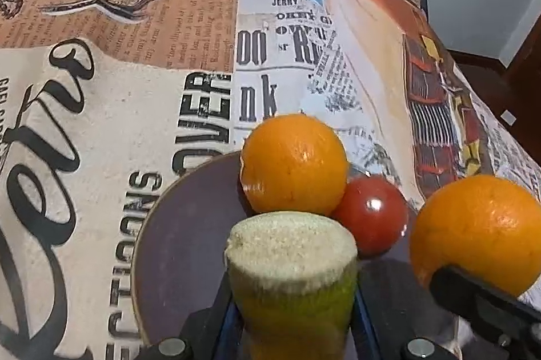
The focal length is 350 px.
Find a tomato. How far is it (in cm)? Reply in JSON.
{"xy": [372, 209], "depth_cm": 20.5}
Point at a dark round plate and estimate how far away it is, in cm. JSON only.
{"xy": [178, 268], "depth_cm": 17.7}
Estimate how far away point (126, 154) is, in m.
0.229
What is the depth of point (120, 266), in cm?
17.9
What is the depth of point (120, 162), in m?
0.224
